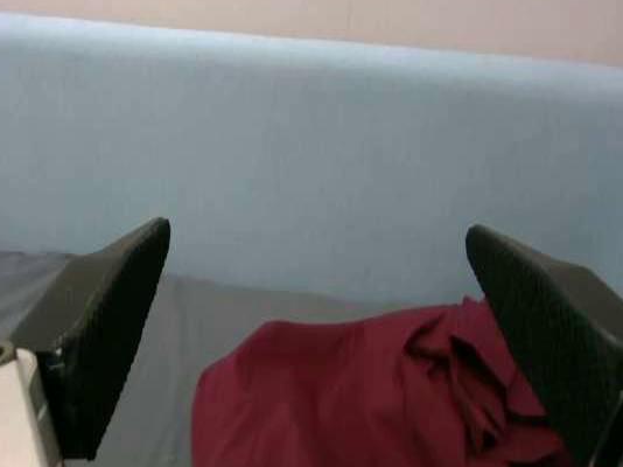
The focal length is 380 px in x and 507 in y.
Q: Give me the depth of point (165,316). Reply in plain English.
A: Point (165,316) is at a depth of 0.528 meters.
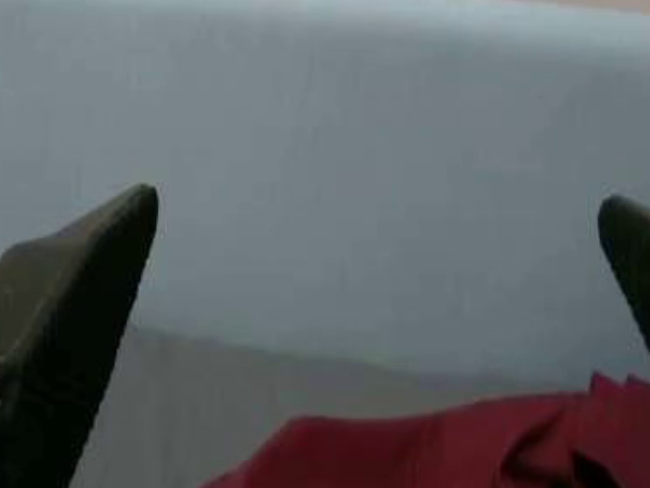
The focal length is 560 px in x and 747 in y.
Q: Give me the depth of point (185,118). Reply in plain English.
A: Point (185,118) is at a depth of 0.627 meters.
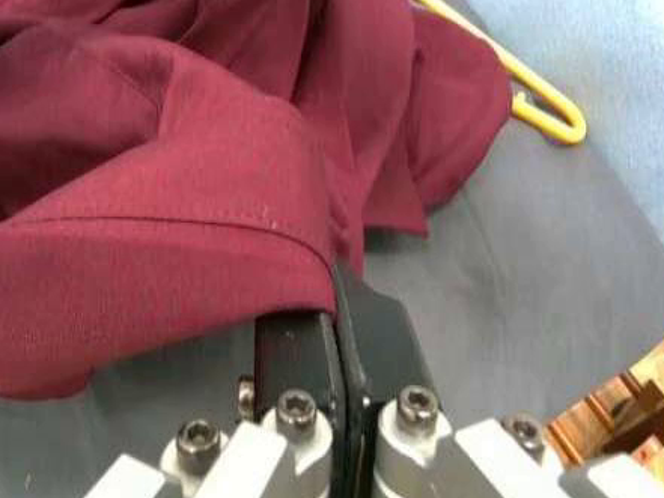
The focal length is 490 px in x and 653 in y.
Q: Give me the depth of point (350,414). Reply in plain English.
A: Point (350,414) is at a depth of 0.101 meters.
